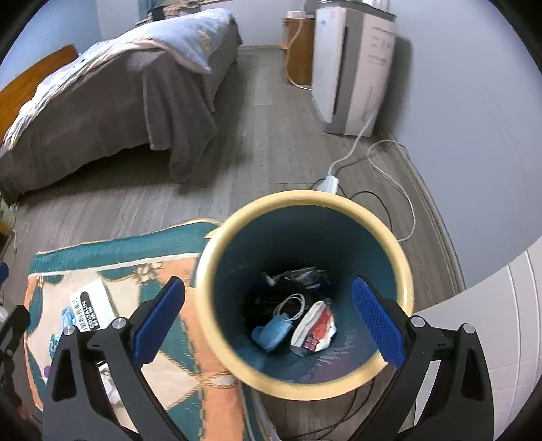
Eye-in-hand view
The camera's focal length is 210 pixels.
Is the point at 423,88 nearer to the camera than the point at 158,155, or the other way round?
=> The point at 423,88
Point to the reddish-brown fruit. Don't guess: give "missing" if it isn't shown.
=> missing
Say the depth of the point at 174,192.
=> 64.9 centimetres
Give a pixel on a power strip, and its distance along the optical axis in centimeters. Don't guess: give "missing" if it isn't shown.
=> 330,181, 56.9 centimetres
